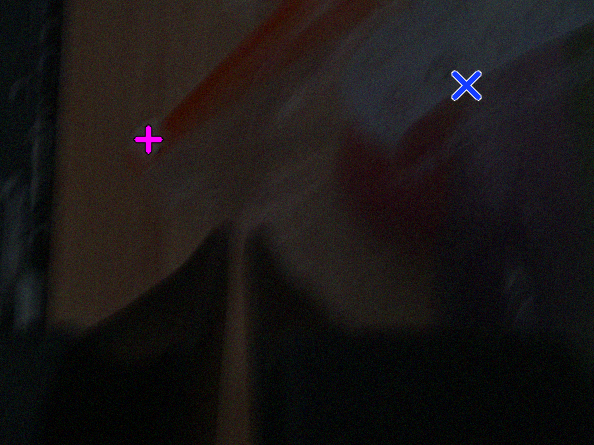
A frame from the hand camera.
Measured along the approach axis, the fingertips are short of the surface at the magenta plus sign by 10 centimetres.
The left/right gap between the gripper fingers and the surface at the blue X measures 7 centimetres to the right.
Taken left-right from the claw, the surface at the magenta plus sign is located 5 centimetres to the left.
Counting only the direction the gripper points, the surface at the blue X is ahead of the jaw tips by 4 centimetres.
